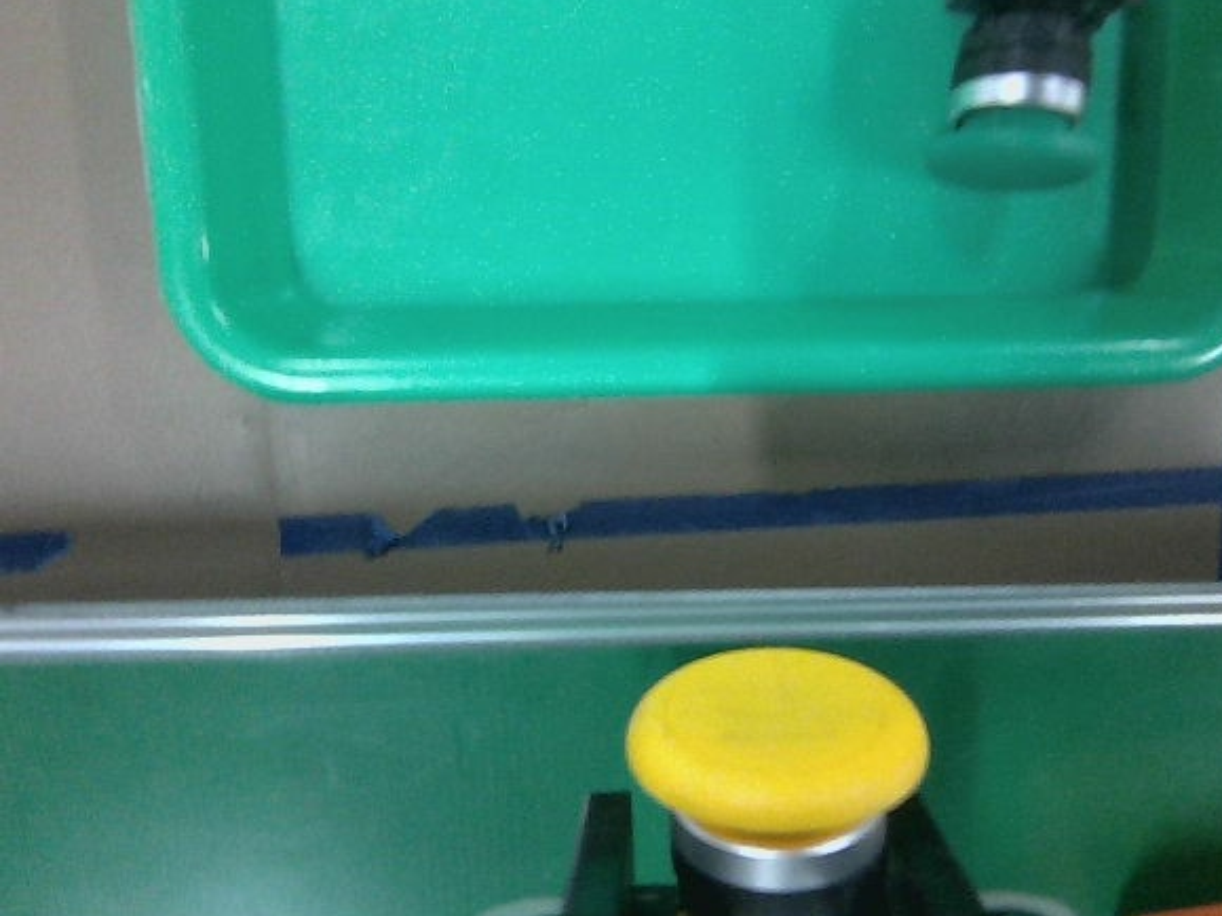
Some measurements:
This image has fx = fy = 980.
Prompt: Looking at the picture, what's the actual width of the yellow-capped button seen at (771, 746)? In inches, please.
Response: around 1.7 in

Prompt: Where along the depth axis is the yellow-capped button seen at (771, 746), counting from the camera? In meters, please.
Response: around 0.140 m

